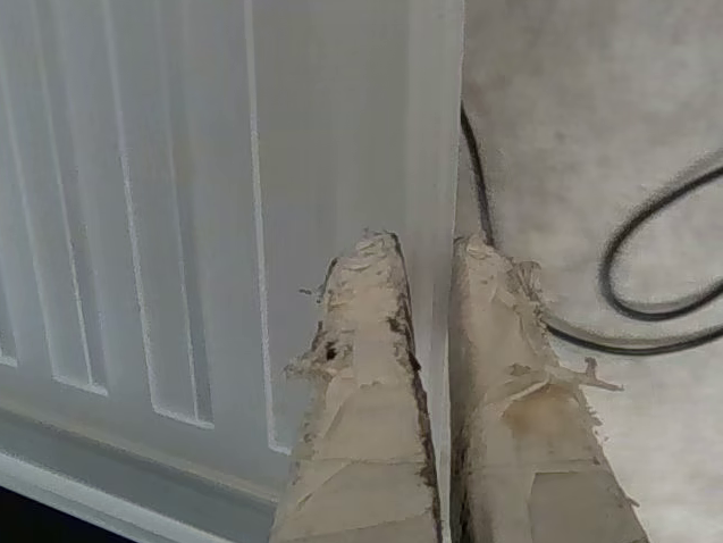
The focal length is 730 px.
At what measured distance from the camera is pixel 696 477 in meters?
0.574

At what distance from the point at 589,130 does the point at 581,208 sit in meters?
0.052

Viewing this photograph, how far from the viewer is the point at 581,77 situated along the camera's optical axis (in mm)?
461

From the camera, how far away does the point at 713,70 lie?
45.9cm

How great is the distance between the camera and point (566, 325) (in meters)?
0.525

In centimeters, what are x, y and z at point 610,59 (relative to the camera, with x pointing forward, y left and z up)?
(45.7, -15.3, 13.1)

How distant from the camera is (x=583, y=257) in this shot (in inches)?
19.90

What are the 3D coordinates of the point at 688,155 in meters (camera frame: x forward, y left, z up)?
(0.478, -0.213, 0.075)

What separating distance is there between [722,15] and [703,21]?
1.1 centimetres

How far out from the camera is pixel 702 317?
521 mm

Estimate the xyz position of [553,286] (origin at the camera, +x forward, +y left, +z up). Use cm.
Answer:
(51.5, -13.5, -1.1)

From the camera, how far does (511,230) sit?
0.498 meters

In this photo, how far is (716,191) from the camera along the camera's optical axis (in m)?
0.487

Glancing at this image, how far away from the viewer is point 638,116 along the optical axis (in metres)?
0.469
